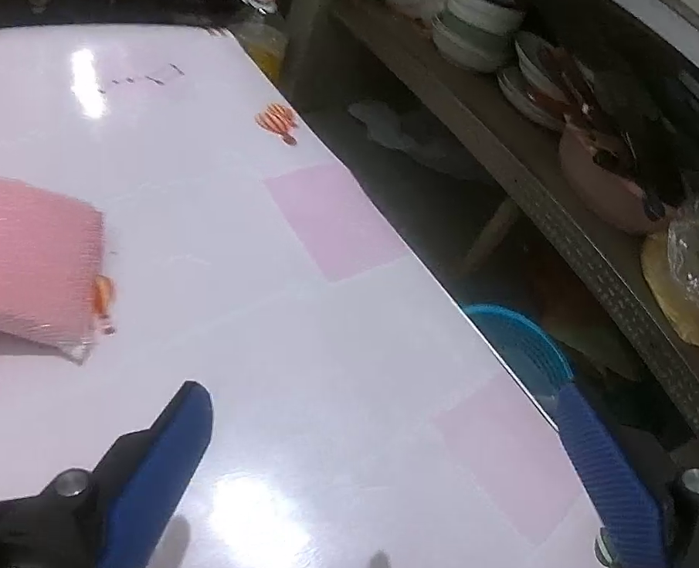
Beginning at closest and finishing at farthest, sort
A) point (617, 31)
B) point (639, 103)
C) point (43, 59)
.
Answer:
point (43, 59) → point (639, 103) → point (617, 31)

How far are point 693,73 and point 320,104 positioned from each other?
919 mm

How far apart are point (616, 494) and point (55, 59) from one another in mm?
489

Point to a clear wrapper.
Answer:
(11, 267)

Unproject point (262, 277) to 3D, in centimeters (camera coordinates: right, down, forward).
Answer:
(-5.2, -0.4, 28.0)

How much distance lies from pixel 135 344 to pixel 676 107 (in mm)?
924

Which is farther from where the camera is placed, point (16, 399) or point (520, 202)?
point (520, 202)

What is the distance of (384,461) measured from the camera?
0.232 metres

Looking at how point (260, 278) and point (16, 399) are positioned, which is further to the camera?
point (260, 278)

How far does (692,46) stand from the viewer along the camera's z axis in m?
0.375

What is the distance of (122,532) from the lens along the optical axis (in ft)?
0.224

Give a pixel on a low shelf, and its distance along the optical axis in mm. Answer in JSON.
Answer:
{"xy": [540, 162], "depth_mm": 702}

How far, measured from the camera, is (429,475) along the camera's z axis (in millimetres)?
233

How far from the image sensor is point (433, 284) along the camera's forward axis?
1.048ft

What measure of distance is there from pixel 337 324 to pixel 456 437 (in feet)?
0.309

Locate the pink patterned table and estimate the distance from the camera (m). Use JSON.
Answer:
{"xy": [307, 324], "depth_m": 0.270}

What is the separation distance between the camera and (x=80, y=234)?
225 mm

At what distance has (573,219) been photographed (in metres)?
0.634

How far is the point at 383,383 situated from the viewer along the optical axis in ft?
0.855

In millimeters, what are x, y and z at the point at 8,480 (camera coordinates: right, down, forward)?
(-160, 92, 164)
